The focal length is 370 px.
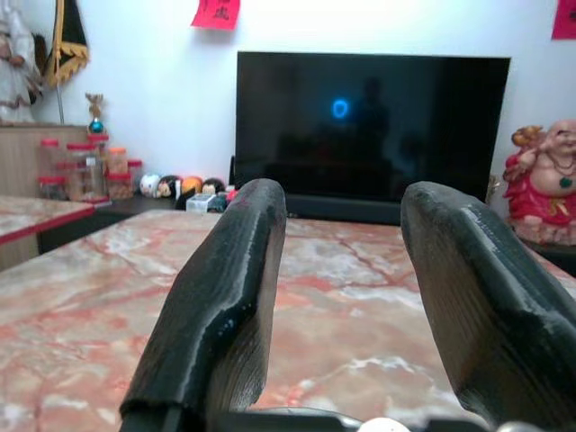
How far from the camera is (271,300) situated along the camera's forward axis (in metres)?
0.071

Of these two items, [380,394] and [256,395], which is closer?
[256,395]

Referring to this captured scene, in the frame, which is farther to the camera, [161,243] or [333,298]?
[161,243]

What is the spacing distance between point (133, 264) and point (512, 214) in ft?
4.456

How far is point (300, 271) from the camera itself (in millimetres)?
554

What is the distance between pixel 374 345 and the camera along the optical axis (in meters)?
0.373

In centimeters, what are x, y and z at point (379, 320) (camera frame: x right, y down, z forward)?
(10.5, 12.6, 41.9)

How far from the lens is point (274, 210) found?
0.260 ft

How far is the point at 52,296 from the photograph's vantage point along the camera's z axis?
1.486 ft

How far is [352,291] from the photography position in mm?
491

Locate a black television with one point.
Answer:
[369, 125]

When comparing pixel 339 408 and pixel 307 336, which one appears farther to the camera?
pixel 307 336

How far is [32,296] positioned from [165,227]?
1.095 ft

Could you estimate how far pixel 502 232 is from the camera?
66mm

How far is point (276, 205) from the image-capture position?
0.083 meters

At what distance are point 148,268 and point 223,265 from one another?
0.529 meters

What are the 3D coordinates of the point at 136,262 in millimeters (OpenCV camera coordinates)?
(-236, 79, 568)

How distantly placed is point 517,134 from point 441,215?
1.557 m
